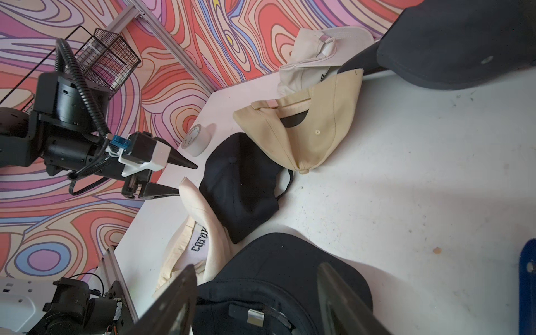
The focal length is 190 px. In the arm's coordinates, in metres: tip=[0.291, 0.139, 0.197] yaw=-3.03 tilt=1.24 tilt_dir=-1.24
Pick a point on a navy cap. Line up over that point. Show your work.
Navy cap: pixel (278, 275)
Where the gripper would land: (347, 312)
Error right in the image ≈ -0.065 m
Error up in the image ≈ 0.036 m
Image right, in the arm's axes = (cos(yaw), sin(yaw)) = (cos(-3.03), sin(-3.03)) = (-0.994, -0.111)
Image up, in the arm's axes = (-sin(yaw), cos(yaw)) = (0.111, -0.994)
Move = error right × image right + error up × image up = -0.065 × (-0.994, -0.111) + 0.036 × (0.111, -0.994) = (0.069, -0.029) m
Target = tip + move = (0.291, 0.139) + (0.069, -0.029) = (0.360, 0.110) m
Distance to move = √(0.069² + (-0.029)²) = 0.075 m
Lined up before moving (within 0.02 m)? 0.075 ≥ 0.02, so no
